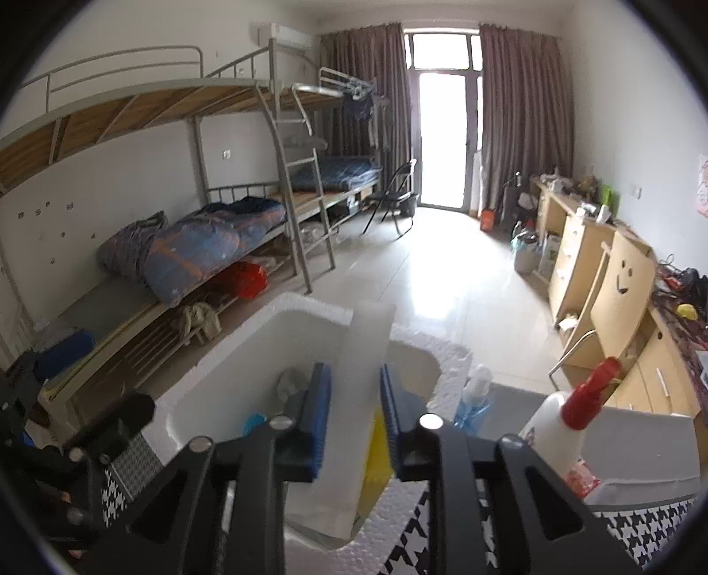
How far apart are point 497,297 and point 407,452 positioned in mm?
1968

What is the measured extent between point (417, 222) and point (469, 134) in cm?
140.0

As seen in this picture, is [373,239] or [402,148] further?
[402,148]

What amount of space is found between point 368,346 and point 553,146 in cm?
359.3

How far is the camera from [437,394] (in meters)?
0.14

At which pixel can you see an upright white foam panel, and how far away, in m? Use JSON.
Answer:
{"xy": [363, 354], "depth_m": 0.126}

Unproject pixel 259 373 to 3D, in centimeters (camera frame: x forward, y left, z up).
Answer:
(22.0, 8.2, -6.3)

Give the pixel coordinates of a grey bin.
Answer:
(641, 442)

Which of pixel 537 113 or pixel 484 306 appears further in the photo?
pixel 537 113

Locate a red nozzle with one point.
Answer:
(583, 403)

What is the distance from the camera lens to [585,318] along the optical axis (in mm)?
938

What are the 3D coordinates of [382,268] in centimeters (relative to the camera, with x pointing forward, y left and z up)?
(212.6, -21.9, 26.1)

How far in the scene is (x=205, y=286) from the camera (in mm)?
1646

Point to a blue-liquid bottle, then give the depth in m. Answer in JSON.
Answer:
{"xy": [476, 398], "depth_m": 0.203}

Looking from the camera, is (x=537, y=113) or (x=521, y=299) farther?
(x=537, y=113)

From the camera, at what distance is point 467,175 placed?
2.99 metres

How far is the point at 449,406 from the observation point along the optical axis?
13.7 centimetres

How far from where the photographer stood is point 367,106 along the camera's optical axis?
2.17 m

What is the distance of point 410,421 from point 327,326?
0.13 meters

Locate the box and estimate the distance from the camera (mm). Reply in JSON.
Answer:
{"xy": [248, 345], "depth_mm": 205}

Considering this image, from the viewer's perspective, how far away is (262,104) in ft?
4.06

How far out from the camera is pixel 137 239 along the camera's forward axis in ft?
4.17
